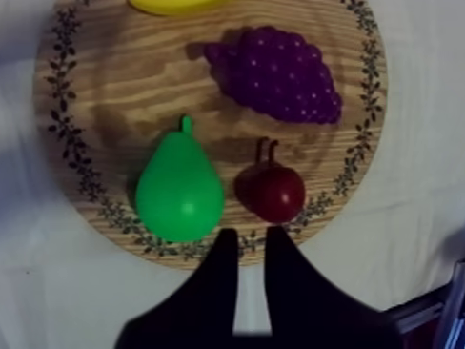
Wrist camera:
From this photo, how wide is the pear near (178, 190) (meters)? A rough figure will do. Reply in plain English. That'd be about 0.07 meters.
